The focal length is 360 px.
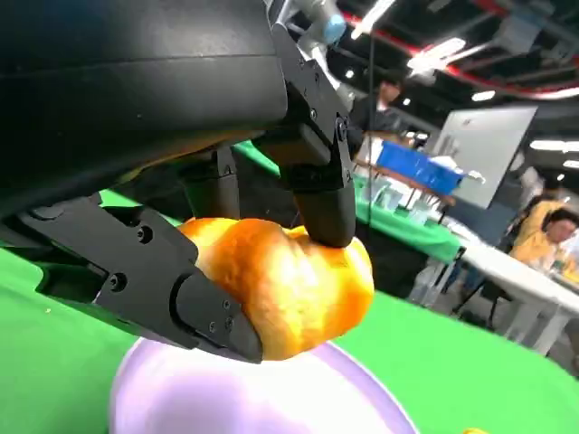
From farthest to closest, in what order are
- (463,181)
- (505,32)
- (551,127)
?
(551,127)
(505,32)
(463,181)

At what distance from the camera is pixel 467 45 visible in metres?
5.006

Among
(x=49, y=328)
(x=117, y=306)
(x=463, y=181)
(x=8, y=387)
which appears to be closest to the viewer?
(x=117, y=306)

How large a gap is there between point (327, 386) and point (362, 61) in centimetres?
586.7

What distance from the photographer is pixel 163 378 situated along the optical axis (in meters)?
0.221

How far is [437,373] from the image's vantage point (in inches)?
15.06

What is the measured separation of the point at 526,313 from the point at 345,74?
16.862ft

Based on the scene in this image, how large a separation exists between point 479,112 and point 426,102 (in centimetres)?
447.5

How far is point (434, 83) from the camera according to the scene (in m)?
5.370

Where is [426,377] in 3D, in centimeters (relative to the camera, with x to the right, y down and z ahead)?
(13.7, 16.6, 36.7)

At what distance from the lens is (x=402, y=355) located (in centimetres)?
39.2

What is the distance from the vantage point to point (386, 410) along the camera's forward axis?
10.15 inches

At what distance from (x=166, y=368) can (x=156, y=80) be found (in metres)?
0.214

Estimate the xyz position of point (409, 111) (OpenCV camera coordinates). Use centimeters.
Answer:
(178.0, -166.3, 551.0)

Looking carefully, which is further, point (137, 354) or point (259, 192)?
point (259, 192)

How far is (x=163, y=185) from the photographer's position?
864mm

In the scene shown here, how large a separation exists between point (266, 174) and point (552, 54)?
4655 mm

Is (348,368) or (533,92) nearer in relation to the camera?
(348,368)

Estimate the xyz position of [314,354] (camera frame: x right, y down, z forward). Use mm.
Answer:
(17, 115, 299)

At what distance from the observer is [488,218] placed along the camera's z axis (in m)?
1.600

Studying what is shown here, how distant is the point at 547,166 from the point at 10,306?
5.757 m

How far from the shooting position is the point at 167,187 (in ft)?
2.842

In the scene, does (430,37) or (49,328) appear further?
(430,37)
